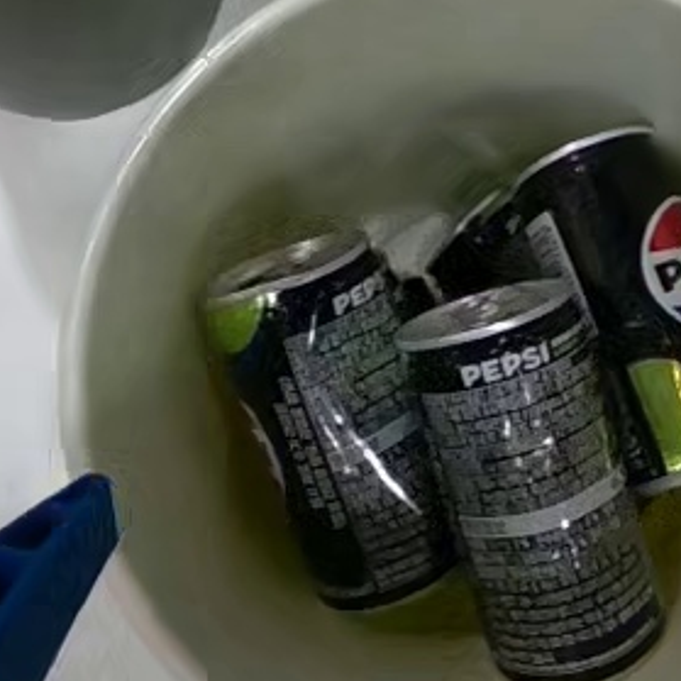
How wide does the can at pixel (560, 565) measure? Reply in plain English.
In reality, the can at pixel (560, 565) is 4.7 centimeters wide.
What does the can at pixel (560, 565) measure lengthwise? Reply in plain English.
The maximum extent of the can at pixel (560, 565) is roughly 10.6 centimeters.
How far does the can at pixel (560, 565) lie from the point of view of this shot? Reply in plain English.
From the viewpoint of this photo, the can at pixel (560, 565) is 25.1 centimeters away.
